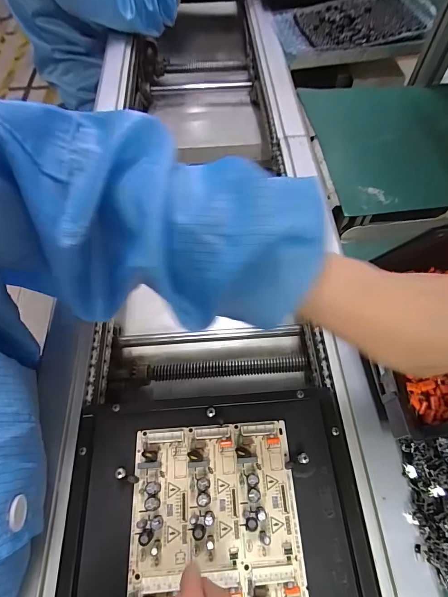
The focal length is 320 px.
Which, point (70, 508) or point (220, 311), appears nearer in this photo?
point (220, 311)

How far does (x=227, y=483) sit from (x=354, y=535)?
10.9cm

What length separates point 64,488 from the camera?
0.264m

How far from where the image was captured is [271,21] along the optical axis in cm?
60.5

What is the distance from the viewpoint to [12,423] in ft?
0.683

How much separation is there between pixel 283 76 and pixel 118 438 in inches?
22.87

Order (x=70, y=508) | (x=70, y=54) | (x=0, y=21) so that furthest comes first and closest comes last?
(x=0, y=21)
(x=70, y=54)
(x=70, y=508)

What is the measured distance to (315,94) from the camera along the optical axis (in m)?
0.551

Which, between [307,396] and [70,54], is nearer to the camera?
[307,396]

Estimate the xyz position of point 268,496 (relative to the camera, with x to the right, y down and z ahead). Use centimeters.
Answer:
(3.8, 16.9, 25.6)

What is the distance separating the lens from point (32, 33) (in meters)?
0.760

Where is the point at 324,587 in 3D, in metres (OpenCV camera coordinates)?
(0.077, 0.220, 0.222)

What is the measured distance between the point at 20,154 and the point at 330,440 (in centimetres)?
30.3

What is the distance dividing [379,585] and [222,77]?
2.715 feet

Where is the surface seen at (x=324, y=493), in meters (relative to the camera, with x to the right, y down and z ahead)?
(0.085, 0.166, 0.255)

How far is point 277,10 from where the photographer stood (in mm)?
607

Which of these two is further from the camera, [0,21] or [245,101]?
[0,21]

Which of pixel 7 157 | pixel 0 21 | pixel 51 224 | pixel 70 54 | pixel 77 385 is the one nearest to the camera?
pixel 7 157

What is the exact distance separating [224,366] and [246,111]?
0.558 m

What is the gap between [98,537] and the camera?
25.1cm

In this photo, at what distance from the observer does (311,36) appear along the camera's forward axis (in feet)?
1.837

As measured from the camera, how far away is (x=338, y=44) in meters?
0.542

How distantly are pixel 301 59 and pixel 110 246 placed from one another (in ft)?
1.747
